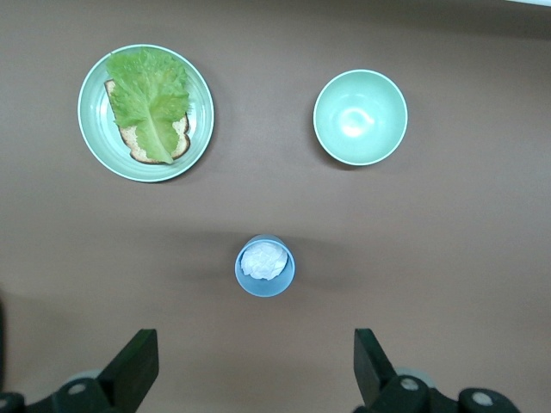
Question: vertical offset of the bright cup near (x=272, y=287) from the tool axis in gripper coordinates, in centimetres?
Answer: Down: 8 centimetres.

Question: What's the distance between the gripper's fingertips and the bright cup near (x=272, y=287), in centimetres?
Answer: 32 centimetres.

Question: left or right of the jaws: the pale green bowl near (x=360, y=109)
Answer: Right.

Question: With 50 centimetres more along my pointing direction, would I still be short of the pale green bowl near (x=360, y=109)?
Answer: No.

